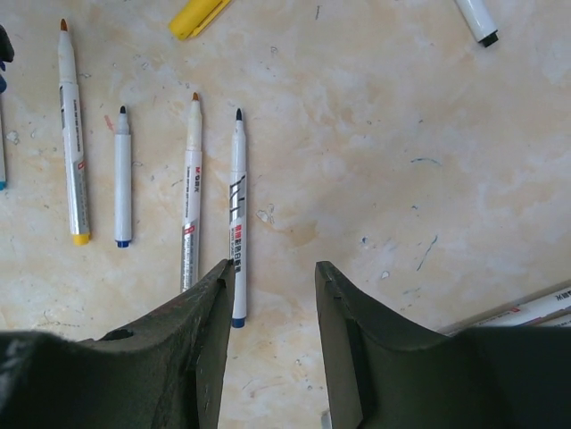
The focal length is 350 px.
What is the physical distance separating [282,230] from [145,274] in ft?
0.32

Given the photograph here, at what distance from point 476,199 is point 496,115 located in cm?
4.8

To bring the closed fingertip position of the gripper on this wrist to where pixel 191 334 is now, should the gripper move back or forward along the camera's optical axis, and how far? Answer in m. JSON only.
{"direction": "back", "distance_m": 0.070}

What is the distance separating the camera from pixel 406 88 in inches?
7.70

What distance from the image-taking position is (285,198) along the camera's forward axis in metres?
0.21

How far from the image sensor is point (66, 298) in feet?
0.80

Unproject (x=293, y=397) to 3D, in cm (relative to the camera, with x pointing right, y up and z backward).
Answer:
(0.5, -12.4, -24.0)

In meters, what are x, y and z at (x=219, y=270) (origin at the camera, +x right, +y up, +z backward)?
(-0.025, -0.019, -0.129)

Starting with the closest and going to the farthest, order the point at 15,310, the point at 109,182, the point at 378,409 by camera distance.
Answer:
the point at 378,409, the point at 109,182, the point at 15,310

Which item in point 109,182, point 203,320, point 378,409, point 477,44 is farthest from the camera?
point 109,182

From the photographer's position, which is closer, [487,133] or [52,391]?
[52,391]

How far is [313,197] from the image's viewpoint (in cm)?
21.3

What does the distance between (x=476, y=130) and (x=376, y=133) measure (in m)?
0.06

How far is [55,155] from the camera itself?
0.22 meters

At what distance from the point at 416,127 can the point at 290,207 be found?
0.09 m

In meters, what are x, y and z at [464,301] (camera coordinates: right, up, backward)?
(0.111, -0.052, -0.216)

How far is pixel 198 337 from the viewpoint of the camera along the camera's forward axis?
82mm

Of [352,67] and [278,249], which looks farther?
[278,249]

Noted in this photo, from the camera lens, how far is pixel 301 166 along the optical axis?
21.0 centimetres

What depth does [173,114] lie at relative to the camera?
0.694ft

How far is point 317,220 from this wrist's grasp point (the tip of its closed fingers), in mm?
72

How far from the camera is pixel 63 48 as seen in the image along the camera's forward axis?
204 mm

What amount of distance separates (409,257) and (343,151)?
3.01 inches

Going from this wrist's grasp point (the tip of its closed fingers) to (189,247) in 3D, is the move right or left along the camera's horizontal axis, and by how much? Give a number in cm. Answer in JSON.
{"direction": "left", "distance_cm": 5.6}

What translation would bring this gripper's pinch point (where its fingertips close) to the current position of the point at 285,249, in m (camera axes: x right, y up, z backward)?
(0.003, 0.000, -0.072)

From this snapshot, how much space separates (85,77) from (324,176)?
0.16 m
